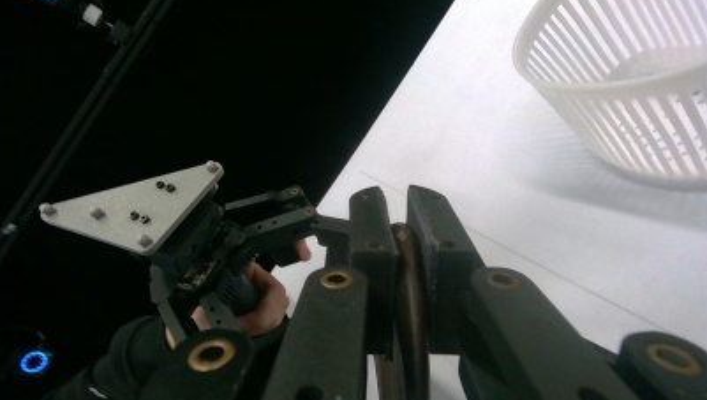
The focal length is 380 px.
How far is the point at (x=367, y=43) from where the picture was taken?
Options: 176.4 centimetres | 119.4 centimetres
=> 119.4 centimetres
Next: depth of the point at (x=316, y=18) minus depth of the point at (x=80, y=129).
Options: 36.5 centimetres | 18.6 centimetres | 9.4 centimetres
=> 18.6 centimetres
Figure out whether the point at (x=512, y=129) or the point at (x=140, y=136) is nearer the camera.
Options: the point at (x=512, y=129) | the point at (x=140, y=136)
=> the point at (x=512, y=129)
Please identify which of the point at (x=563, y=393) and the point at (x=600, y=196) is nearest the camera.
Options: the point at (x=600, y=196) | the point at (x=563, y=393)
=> the point at (x=563, y=393)
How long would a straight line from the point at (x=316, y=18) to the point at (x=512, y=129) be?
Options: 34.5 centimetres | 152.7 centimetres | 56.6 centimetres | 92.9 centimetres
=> 92.9 centimetres
